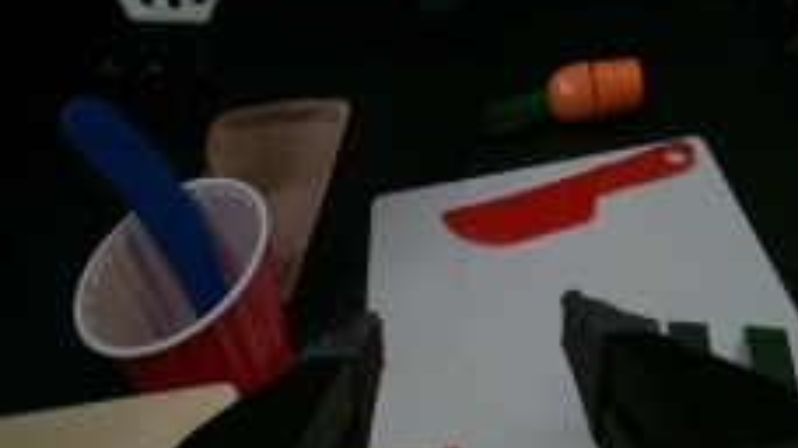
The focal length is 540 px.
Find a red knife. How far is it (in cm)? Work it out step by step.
Position in the image: (572, 201)
Opposite edges: (458, 235), (692, 162)
Size in the image = √((692 − 458)² + (235 − 162)²) = 245 px
True size ≈ 17.0 cm
Depth = focal length × true size ÷ size in the image = 540 × 17.0 ÷ 245 = 37.5 cm
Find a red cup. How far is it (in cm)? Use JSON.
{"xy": [131, 306], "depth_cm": 27.6}
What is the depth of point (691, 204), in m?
0.359
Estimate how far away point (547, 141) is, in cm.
42.7
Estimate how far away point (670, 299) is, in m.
0.316
